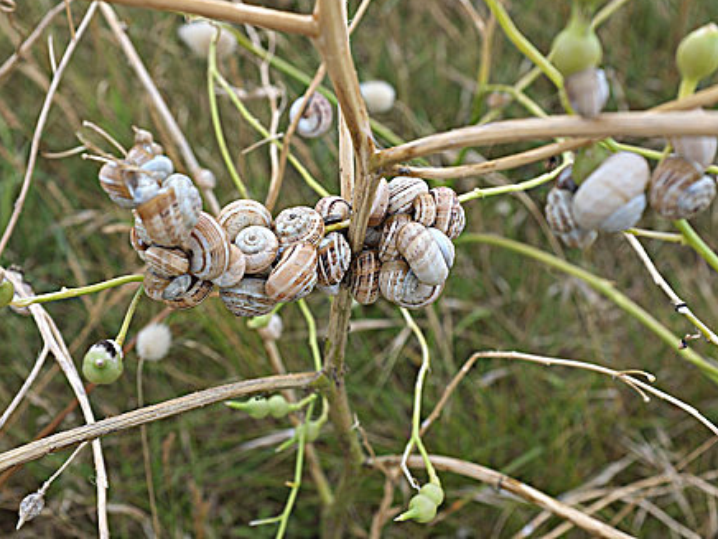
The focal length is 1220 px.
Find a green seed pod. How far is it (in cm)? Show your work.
Position in the image: (700, 53)
Opposite edges: (684, 78), (717, 25)
Apparent size = sqrt((717 - 684)**2 + (78 - 25)**2) = 62 px
Actual size ~ 1.2 cm
Distance = focal length * actual size / apparent size = 1220 * 1.2 / 62 = 23.6 cm
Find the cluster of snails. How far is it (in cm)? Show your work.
Position in the image: (280, 239)
Opposite edges: (112, 200), (452, 256)
Apparent size = sqrt((452 - 112)**2 + (256 - 200)**2) = 345 px
Actual size ~ 7.9 cm
Distance = focal length * actual size / apparent size = 1220 * 7.9 / 345 = 27.9 cm
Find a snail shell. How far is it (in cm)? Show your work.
Position in the image: (613, 193)
Opposite edges: (585, 229), (643, 157)
Apparent size = sqrt((643 - 585)**2 + (229 - 157)**2) = 92 px
Actual size ~ 1.9 cm
Distance = focal length * actual size / apparent size = 1220 * 1.9 / 92 = 25.2 cm
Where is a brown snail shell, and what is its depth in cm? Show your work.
Position in the image: (680, 188)
Opposite edges: (652, 175), (708, 203)
Apparent size = sqrt((708 - 652)**2 + (203 - 175)**2) = 63 px
Actual size ~ 1.3 cm
Distance = focal length * actual size / apparent size = 1220 * 1.3 / 63 = 25.2 cm
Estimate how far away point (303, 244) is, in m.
0.277
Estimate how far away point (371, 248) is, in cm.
29.7
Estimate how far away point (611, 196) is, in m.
0.244
